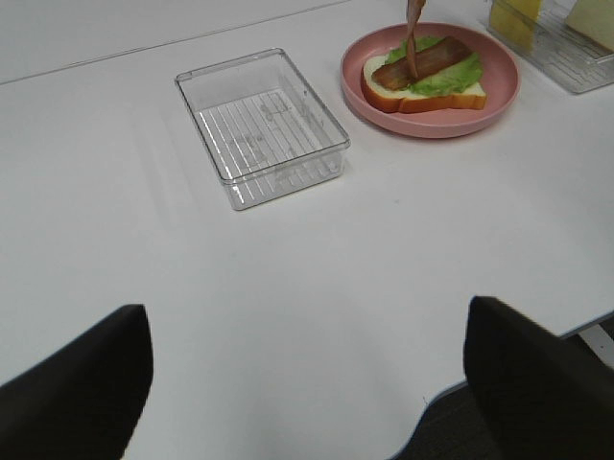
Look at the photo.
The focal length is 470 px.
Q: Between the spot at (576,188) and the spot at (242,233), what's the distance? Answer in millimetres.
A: 332 millimetres
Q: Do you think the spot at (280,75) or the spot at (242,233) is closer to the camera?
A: the spot at (242,233)
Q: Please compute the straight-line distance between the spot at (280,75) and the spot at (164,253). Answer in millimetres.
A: 269 millimetres
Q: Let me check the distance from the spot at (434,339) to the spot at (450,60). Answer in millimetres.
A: 347 millimetres
